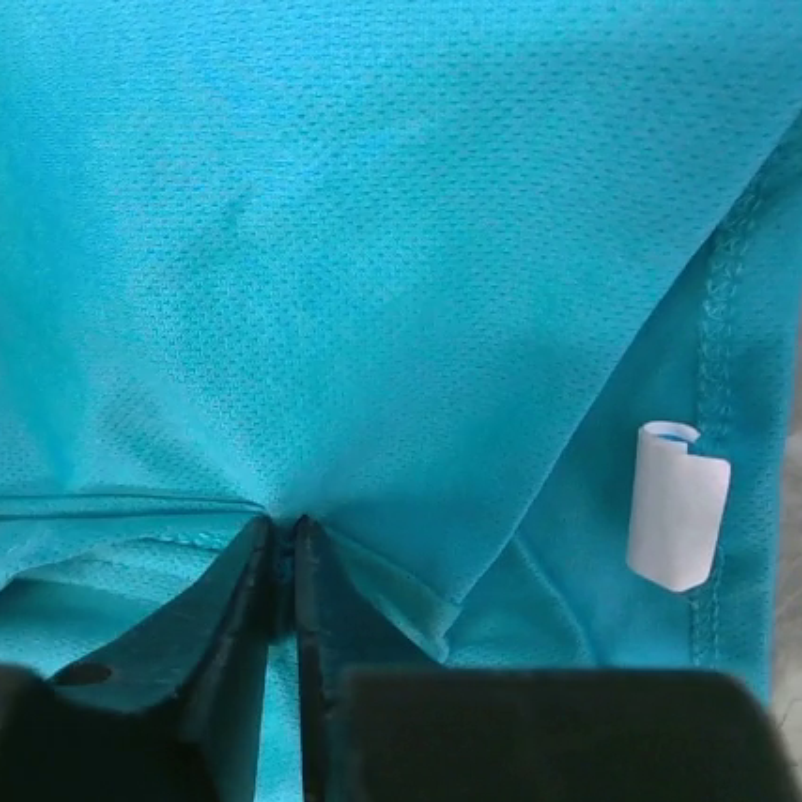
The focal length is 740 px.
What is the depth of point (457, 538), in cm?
13.7
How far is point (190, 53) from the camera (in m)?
0.113
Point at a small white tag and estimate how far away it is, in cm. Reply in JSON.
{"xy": [680, 489], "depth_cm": 11.7}
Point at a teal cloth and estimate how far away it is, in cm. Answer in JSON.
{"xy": [76, 286], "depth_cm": 13.4}
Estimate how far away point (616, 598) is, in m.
0.140
